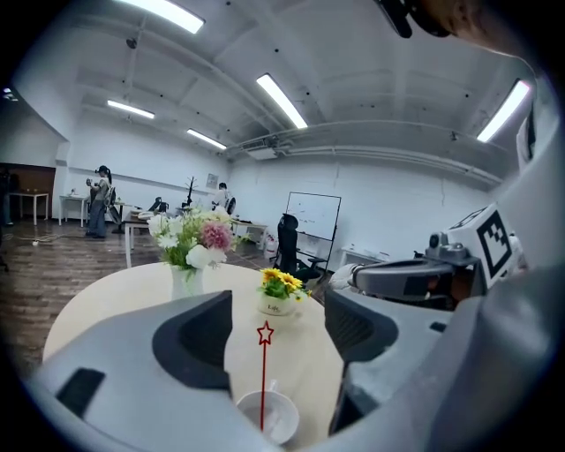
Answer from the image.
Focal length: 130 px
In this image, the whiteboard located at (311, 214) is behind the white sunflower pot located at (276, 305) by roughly 2.30 m.
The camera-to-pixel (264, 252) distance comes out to 3.33 m.
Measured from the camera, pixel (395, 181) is 2.25 m away.
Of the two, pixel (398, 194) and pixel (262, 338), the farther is pixel (398, 194).
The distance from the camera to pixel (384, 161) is 2.38 m.
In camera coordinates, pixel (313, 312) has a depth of 0.49 m.
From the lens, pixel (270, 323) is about 0.41 m away.
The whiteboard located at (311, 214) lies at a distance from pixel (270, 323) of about 2.49 m.
